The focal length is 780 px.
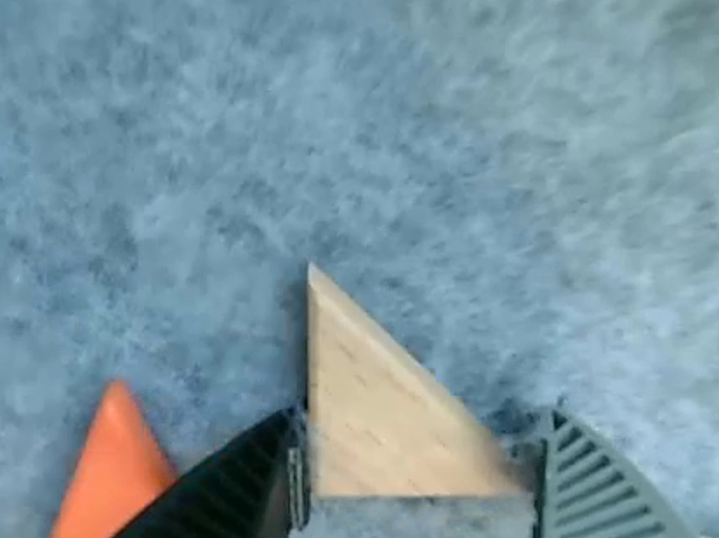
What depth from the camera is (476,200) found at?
0.109 m

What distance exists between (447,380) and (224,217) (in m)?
0.040

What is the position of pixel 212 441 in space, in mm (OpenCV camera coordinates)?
(-22, 26, 118)

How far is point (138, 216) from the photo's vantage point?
4.28 inches

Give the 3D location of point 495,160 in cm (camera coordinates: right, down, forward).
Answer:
(1.9, -1.5, 10.7)

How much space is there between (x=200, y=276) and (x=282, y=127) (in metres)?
0.024

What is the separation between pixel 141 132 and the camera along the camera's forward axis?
10.6cm

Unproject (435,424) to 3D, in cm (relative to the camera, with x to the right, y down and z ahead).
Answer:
(1.1, 2.3, 11.3)

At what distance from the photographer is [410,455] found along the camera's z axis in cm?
11.5

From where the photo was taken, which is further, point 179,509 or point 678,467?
point 678,467

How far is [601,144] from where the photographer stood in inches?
4.22

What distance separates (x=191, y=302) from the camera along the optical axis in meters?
0.112

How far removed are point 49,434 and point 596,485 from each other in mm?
79

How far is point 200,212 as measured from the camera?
109 millimetres

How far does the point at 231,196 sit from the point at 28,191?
0.027 metres

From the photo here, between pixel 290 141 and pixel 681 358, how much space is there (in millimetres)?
65

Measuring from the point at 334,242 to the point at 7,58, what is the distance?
0.048 m

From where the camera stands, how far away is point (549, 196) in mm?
109

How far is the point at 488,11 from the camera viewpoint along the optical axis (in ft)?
0.337
